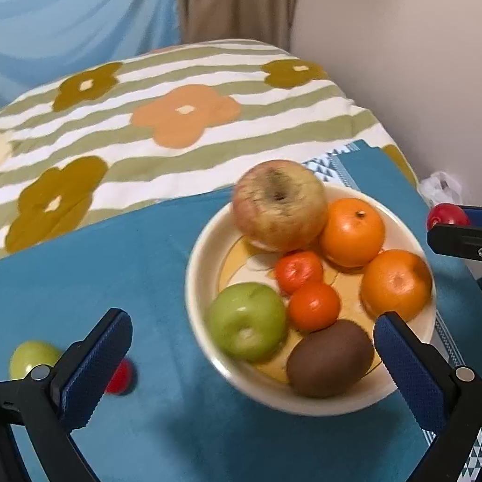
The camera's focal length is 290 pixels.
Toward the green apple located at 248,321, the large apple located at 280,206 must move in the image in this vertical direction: down.
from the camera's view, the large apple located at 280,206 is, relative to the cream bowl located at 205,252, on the right.
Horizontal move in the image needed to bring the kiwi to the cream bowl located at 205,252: left.
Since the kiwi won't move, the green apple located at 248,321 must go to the right in the image to meet it.
